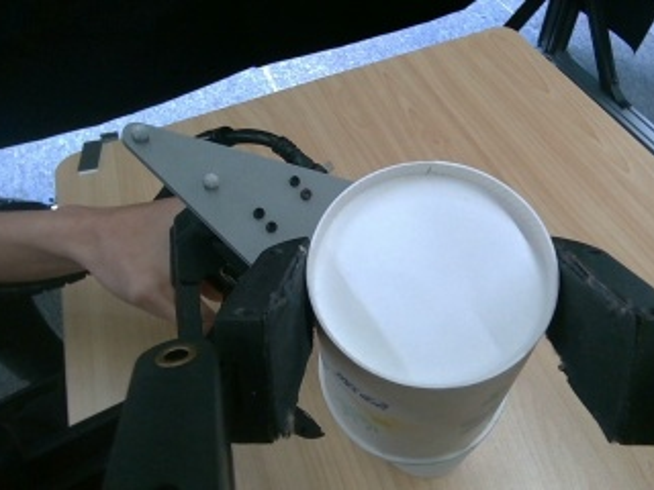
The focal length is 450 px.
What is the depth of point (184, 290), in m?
0.204
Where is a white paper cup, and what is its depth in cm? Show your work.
Position in the image: (434, 270)
Opposite edges: (311, 251), (523, 362)
Size in the image = sqrt((523 - 311)^2 + (362 - 251)^2) = 239 px
True size ≈ 4.6 cm
Depth = focal length * true size / size in the image = 450 * 4.6 / 239 = 8.7 cm
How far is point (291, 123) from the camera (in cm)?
51.7
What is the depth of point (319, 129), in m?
0.510
